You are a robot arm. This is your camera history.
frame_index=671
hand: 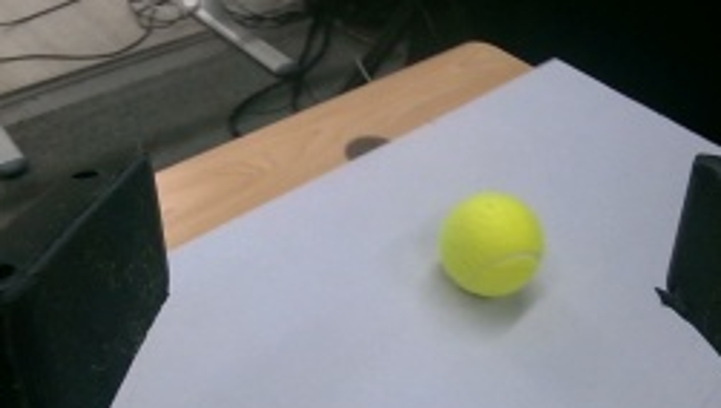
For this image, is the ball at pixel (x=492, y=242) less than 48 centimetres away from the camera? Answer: yes
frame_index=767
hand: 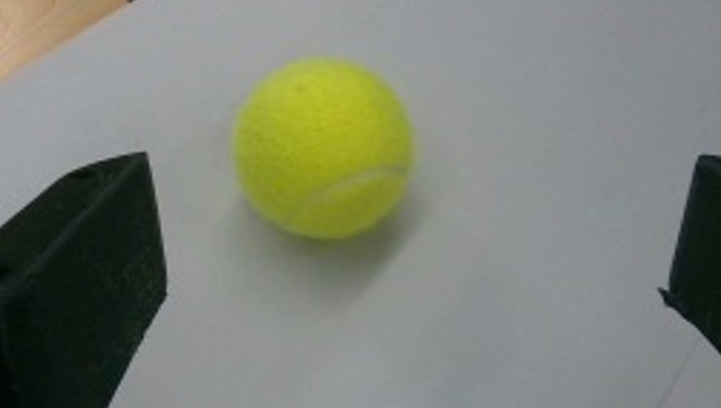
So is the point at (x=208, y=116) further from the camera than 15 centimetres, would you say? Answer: yes
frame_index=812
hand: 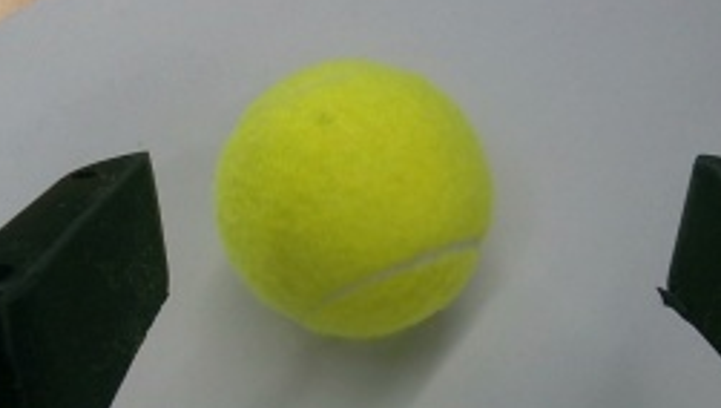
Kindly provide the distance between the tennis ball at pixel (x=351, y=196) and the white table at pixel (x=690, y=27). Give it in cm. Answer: approximately 18.6 centimetres
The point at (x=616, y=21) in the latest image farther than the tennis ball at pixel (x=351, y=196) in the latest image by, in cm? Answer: approximately 11.4 centimetres
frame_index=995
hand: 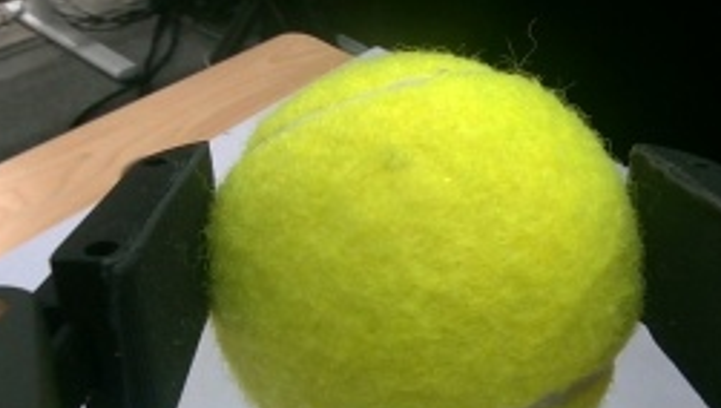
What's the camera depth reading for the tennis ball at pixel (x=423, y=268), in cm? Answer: approximately 8.4 centimetres
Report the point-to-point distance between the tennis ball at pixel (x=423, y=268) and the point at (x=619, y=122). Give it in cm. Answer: approximately 115.2 centimetres
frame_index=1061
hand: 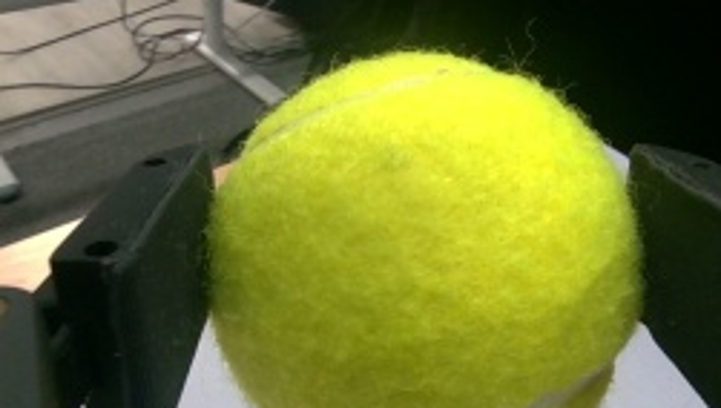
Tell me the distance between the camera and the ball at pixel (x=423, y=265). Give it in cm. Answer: approximately 8.5 centimetres
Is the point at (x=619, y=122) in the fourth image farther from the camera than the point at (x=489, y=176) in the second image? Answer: yes
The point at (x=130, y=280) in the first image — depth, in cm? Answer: approximately 9.1 centimetres
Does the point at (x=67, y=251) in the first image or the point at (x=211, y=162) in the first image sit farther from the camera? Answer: the point at (x=211, y=162) in the first image
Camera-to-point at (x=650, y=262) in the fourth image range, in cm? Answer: approximately 10.2 centimetres
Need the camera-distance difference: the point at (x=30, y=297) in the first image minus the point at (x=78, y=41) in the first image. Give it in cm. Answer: approximately -186.8 centimetres
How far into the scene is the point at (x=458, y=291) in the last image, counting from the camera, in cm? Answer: approximately 8.5 centimetres
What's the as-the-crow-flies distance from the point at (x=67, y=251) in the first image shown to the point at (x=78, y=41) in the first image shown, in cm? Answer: approximately 209.0 centimetres
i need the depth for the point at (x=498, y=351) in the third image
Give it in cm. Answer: approximately 17.1 centimetres
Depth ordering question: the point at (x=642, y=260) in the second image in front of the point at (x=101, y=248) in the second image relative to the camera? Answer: no
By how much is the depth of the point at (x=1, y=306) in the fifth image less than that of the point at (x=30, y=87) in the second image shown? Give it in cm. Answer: 20.8 centimetres
